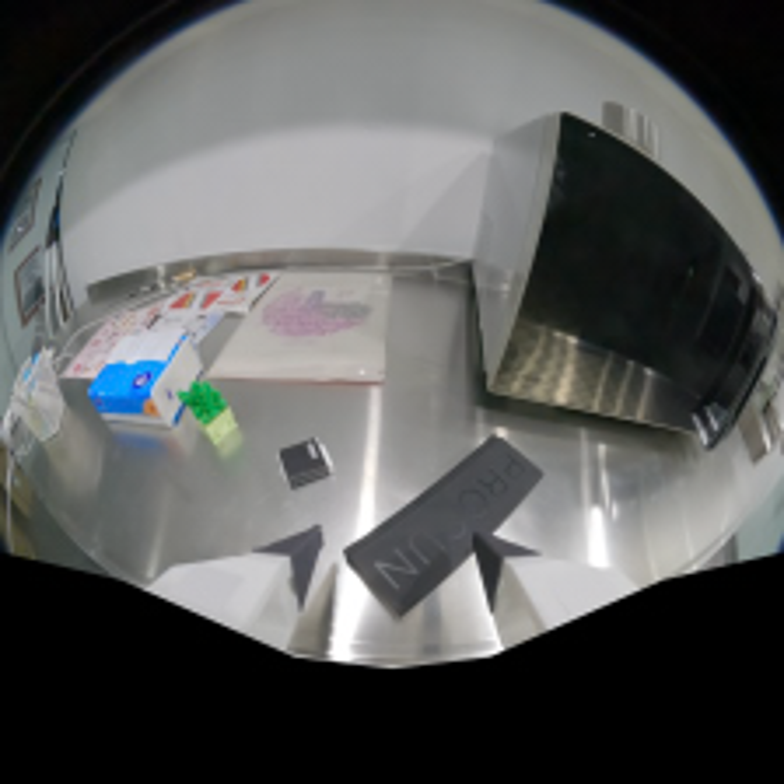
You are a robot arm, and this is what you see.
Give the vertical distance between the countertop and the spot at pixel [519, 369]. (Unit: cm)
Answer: 4.4
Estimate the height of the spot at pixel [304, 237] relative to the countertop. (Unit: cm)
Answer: 6.2
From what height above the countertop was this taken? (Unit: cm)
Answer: 22.8
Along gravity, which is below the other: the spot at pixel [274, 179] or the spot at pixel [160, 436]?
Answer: spot at pixel [160, 436]
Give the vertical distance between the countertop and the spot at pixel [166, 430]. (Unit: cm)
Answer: 0.0
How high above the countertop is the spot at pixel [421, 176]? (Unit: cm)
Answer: 19.4
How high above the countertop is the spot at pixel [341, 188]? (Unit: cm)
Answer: 16.3
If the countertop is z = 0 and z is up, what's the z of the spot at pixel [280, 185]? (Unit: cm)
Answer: 17.8
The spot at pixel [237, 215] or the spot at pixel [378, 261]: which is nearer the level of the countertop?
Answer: spot at pixel [378, 261]
